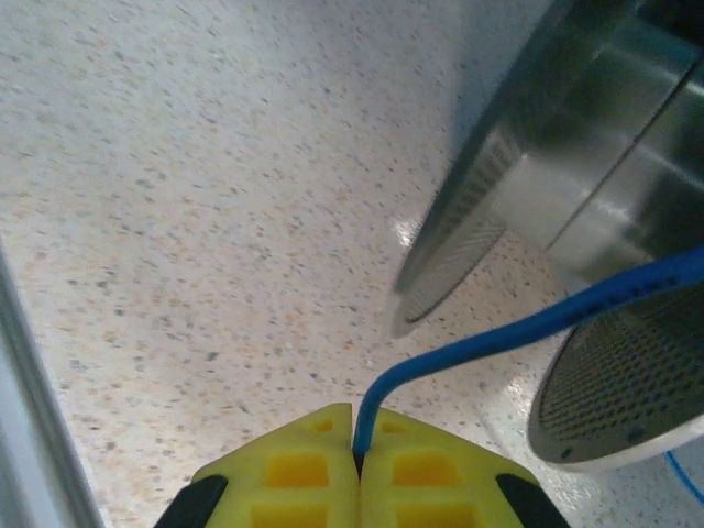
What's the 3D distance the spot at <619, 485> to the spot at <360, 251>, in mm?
181 mm

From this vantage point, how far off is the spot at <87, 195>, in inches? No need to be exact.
9 in

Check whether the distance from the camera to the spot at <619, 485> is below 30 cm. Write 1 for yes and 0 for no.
1

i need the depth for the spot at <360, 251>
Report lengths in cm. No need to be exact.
24 cm

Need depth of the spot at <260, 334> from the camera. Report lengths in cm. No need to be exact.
21 cm

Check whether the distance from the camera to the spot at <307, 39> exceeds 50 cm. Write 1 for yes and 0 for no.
0

